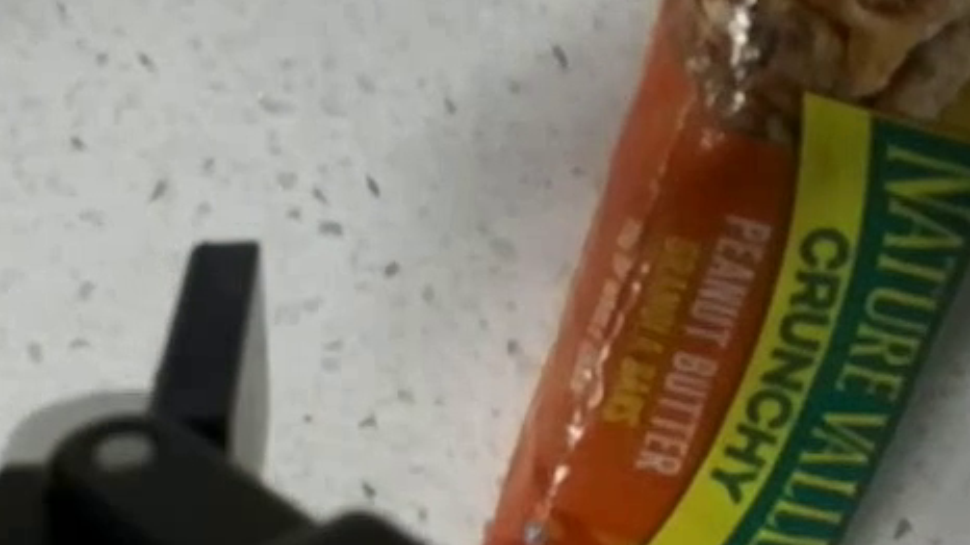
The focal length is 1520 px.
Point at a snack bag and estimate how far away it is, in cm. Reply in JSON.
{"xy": [879, 11], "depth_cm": 16.4}
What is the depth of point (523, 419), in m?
0.201
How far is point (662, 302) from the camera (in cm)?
17.7
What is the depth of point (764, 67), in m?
0.167
